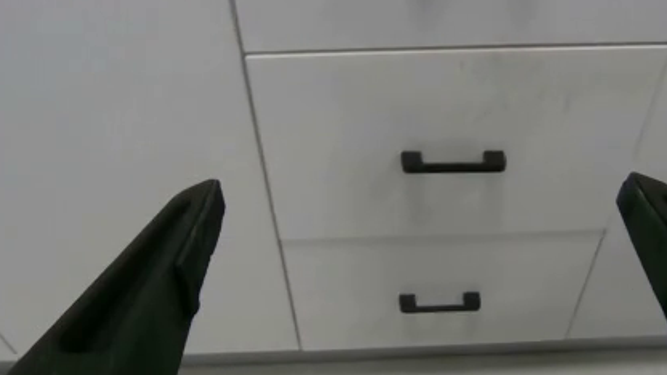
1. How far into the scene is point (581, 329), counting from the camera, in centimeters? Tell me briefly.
It's about 65.0 cm away.
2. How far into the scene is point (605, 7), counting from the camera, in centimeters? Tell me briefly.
It's about 41.3 cm away.
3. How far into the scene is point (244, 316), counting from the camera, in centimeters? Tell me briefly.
It's about 66.4 cm away.
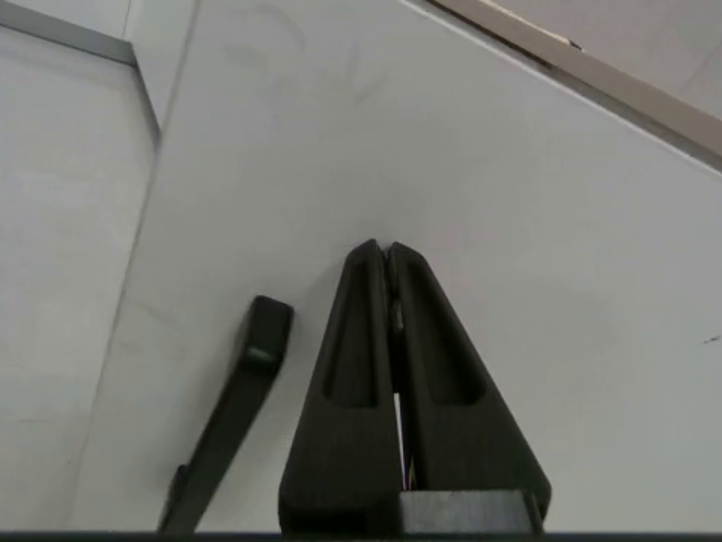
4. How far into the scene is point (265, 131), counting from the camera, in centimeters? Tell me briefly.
It's about 11.4 cm away.
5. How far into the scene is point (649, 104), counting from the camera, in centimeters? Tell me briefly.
It's about 35.4 cm away.
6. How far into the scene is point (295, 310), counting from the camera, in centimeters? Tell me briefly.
It's about 12.7 cm away.
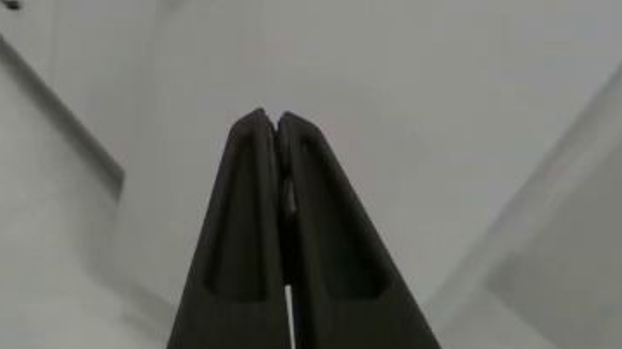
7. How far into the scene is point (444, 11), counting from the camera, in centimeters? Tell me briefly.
It's about 50.7 cm away.
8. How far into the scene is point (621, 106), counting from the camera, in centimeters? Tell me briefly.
It's about 45.2 cm away.
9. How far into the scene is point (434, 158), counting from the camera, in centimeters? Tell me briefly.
It's about 56.0 cm away.
